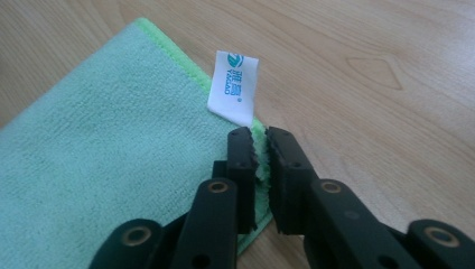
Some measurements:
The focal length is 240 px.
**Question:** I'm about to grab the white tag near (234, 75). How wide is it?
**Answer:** Looks like 2.1 centimetres.

